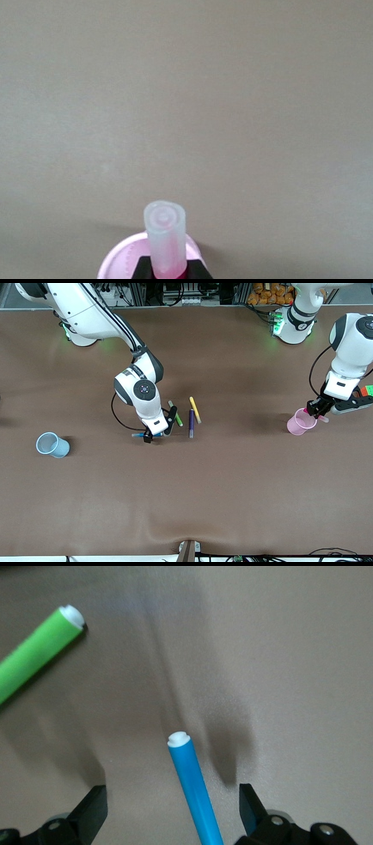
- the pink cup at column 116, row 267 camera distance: 10.9 inches.
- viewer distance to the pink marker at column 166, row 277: 5.2 inches.
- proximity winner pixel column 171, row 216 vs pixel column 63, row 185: Pixel column 171, row 216.
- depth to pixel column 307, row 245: 13.8 inches.
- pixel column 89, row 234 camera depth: 14.1 inches.
